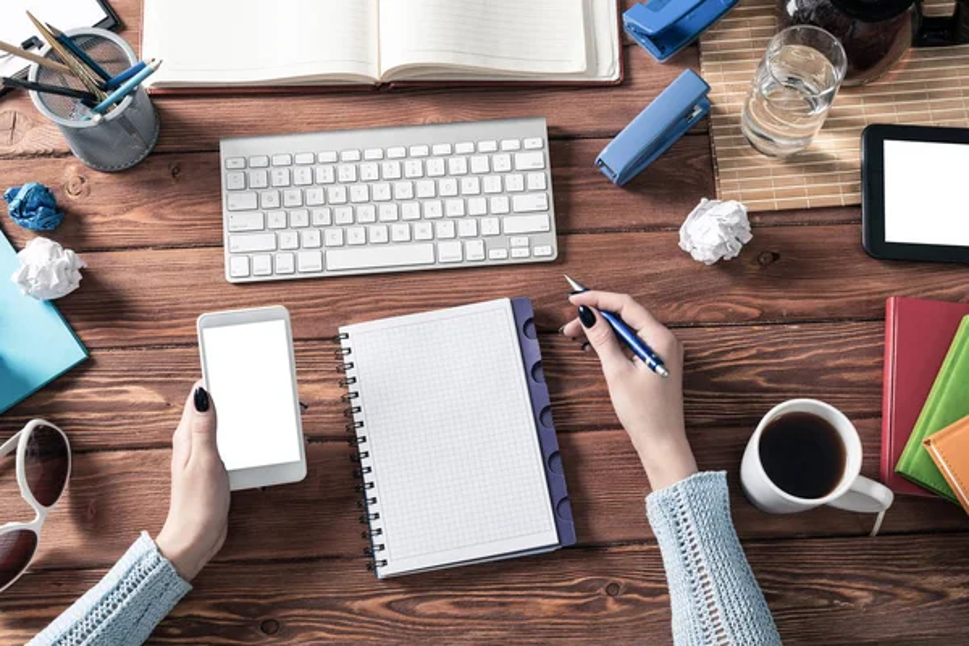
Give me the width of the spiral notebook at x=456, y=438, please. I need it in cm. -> 15.4 cm
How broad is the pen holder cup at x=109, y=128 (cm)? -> 7.4 cm
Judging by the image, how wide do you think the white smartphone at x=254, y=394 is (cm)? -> 6.4 cm
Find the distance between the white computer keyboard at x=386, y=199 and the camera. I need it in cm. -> 114.2 cm
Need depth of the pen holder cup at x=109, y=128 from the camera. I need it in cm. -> 109.0 cm
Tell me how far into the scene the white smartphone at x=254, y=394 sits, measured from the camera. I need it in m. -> 1.077 m
